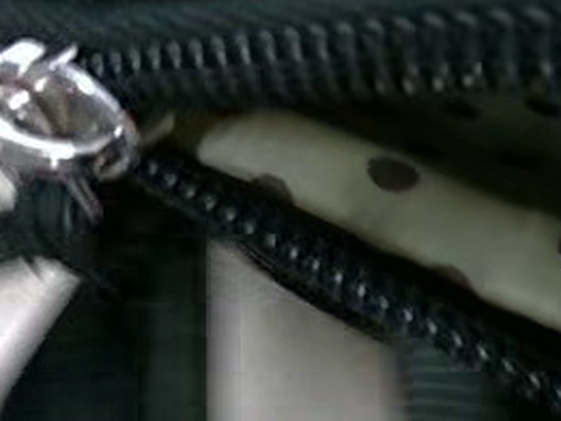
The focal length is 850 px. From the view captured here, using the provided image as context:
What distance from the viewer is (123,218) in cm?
7.4

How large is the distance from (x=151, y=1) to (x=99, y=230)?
0.021m

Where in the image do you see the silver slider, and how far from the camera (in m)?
(52, 117), 0.066 m

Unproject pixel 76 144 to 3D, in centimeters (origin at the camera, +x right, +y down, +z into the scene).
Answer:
(-1.7, -0.5, 6.7)

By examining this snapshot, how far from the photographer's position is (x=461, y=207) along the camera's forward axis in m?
0.069

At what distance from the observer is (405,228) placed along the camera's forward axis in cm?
6.8

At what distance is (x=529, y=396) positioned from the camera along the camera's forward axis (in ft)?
0.211

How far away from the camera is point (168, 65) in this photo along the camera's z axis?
0.200ft

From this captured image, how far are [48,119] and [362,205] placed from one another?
0.086ft

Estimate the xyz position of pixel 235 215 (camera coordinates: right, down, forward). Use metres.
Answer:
(-0.004, 0.000, 0.070)

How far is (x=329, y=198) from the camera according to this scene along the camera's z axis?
0.227 ft

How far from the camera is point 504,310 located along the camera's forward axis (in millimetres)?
65

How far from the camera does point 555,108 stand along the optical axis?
0.080 meters
